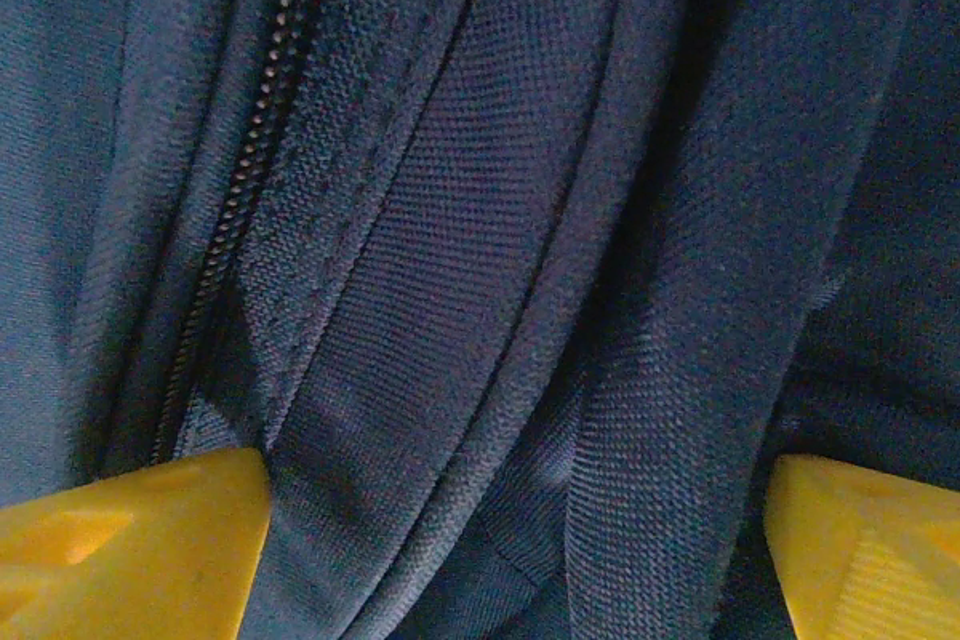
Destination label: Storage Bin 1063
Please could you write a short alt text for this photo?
A close-up of dark, folded woven fabric between two yellow gripper fingers.
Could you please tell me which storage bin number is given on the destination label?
Bin 1063
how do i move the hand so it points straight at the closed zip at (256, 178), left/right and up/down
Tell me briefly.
Shift it 35 mm left and 45 mm up.
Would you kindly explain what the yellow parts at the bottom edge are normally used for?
They are gripper fingers, normally used for grasping and holding objects.
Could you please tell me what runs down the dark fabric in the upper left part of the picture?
It is a zip with small dark teeth.
